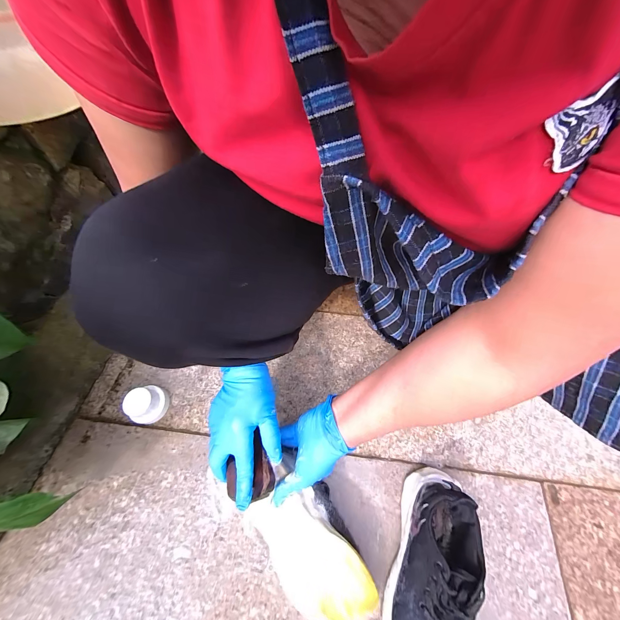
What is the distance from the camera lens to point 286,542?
35.0 cm

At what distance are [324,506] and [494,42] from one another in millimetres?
452

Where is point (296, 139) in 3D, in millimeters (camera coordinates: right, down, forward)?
(-7, -84, 132)

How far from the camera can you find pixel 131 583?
37.1 centimetres

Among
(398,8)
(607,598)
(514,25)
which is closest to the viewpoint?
(514,25)

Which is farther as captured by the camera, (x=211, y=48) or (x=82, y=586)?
(x=82, y=586)

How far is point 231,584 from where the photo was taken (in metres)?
0.37

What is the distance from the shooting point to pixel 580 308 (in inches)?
5.43

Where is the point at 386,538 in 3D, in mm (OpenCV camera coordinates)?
(110, 331, 389)

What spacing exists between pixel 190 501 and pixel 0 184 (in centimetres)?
53.5

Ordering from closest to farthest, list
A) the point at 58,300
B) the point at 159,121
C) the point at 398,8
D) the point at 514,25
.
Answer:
1. the point at 514,25
2. the point at 398,8
3. the point at 159,121
4. the point at 58,300

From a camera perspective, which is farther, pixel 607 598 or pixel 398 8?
pixel 607 598

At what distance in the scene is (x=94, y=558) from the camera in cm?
38.2

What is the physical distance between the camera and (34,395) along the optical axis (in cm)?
43.0

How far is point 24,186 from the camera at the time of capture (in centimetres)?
40.8

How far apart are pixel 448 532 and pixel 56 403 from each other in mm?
644

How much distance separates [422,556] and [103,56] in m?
0.55

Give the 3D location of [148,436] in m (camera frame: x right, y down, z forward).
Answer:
(-0.272, 0.214, 0.453)

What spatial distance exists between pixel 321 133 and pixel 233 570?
1.716ft

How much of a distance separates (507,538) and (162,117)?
0.64 m

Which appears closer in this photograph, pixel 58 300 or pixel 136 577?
pixel 136 577

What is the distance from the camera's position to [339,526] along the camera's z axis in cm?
36.3

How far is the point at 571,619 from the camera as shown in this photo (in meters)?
0.35
